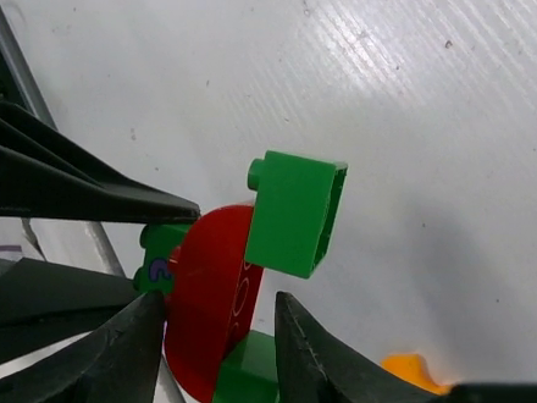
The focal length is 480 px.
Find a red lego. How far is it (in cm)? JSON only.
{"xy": [214, 296], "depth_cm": 13.9}
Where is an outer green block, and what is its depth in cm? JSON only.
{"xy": [159, 241], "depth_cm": 16.0}
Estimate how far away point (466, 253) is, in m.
0.21
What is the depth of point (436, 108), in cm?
20.5
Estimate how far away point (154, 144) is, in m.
0.34
